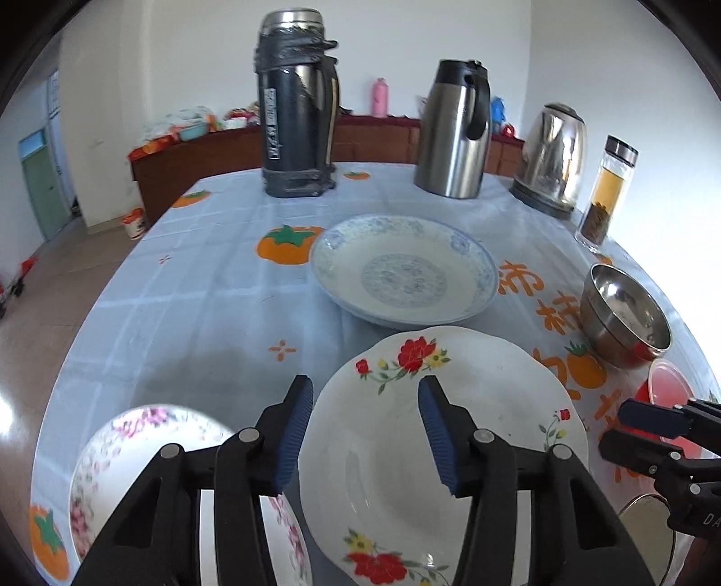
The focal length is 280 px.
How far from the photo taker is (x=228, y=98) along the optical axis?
1.668 metres

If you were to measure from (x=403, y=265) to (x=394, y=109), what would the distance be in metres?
2.343

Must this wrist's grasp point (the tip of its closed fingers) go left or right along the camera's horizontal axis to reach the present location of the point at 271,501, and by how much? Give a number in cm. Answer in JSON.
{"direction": "left", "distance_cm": 4.8}

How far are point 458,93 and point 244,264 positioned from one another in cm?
41.4

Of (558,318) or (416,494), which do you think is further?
(558,318)

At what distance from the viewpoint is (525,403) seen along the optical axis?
0.163 meters

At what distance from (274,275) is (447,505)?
24.9 cm

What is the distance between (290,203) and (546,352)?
1.309ft

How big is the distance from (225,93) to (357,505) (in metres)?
2.773

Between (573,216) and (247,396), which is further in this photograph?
(573,216)

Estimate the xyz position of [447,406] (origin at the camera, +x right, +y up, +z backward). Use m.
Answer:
(0.030, -0.035, -0.093)

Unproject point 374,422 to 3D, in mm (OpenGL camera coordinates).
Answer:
(7, -70, -164)

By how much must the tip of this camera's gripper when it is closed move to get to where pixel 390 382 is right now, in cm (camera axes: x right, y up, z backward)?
(1.7, -1.1, -4.0)

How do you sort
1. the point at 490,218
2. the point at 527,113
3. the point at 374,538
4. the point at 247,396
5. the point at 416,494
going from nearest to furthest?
the point at 374,538 < the point at 416,494 < the point at 247,396 < the point at 490,218 < the point at 527,113

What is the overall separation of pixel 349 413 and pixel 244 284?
6.94 inches

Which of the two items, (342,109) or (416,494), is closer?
(416,494)

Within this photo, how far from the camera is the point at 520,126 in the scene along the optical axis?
6.383ft

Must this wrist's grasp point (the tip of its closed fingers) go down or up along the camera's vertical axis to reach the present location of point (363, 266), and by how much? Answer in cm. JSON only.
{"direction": "up", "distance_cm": 7.9}

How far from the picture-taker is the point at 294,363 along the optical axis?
0.198 meters

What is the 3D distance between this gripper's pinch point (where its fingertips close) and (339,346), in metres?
0.083

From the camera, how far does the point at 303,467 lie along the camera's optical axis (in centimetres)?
11.9

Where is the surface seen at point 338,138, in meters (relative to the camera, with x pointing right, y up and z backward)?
(-0.187, 1.269, -1.761)

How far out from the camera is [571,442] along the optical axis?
127mm

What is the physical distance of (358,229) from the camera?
0.981 feet

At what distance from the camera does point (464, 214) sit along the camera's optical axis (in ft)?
1.306

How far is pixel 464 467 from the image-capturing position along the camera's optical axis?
0.065 m

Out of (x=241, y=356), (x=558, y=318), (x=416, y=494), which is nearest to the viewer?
(x=416, y=494)
